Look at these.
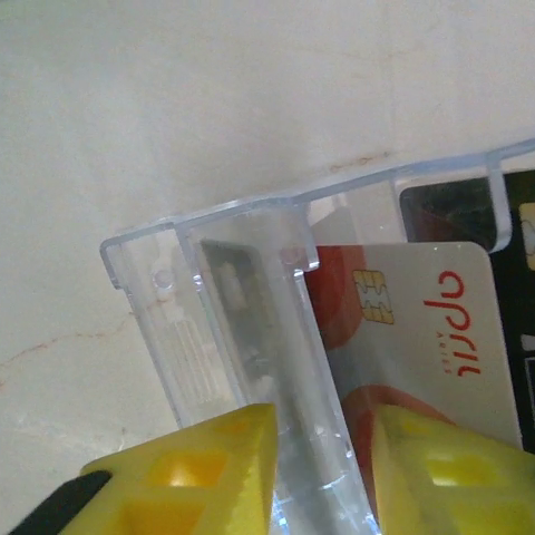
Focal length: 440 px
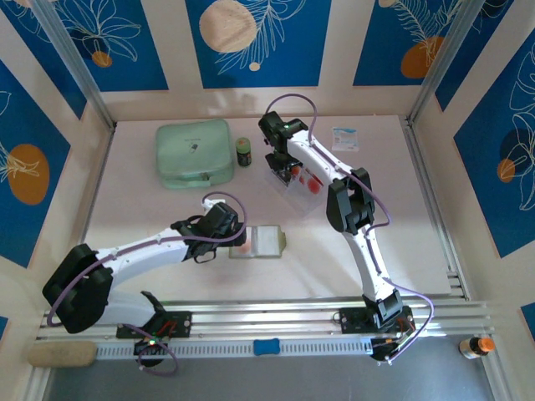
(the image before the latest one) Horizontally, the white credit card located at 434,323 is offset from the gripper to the right.
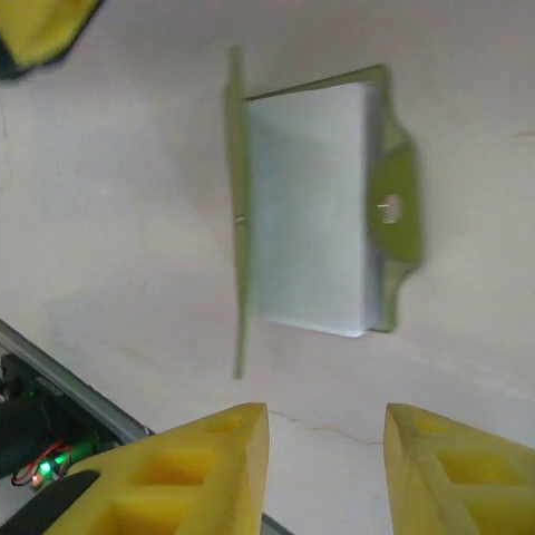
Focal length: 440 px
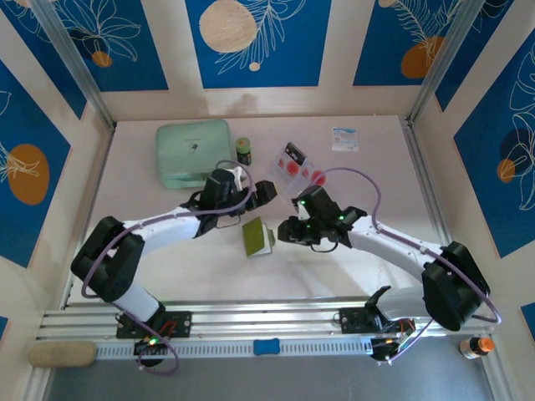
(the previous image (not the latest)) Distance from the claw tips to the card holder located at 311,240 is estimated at 11 centimetres.
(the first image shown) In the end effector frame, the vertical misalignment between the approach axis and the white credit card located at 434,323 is 3 centimetres up.
